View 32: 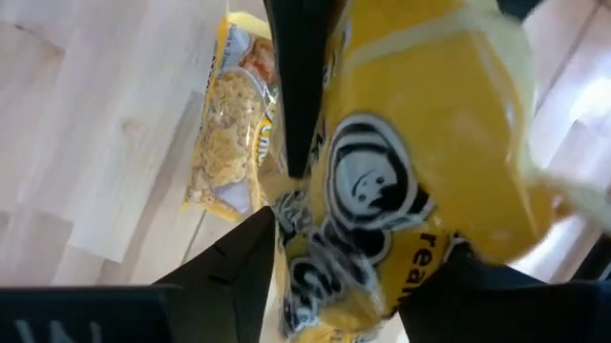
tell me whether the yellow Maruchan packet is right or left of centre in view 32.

Right.

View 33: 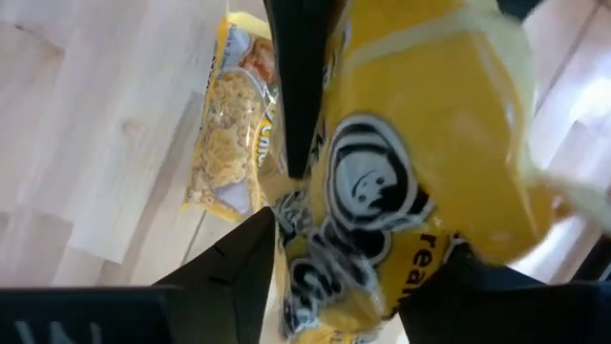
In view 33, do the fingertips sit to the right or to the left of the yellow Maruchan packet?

Left.

